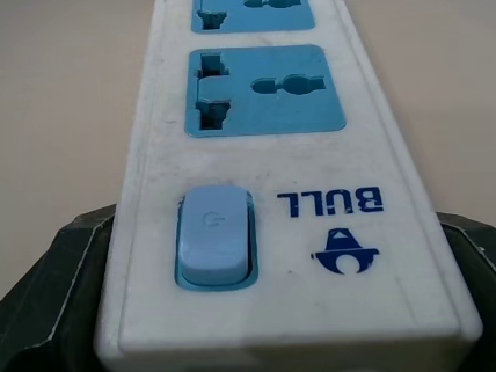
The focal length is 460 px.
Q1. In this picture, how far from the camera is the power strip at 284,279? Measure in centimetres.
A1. From where the picture was taken, the power strip at 284,279 is about 6.6 cm away.

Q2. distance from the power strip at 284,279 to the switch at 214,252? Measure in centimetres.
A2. The segment joining the power strip at 284,279 and the switch at 214,252 has a length of 1.1 cm.

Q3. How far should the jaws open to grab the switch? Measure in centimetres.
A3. The width across the switch works out to 1.1 cm.

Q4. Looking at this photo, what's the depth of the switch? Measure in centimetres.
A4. The camera depth at the switch is 6.7 cm.

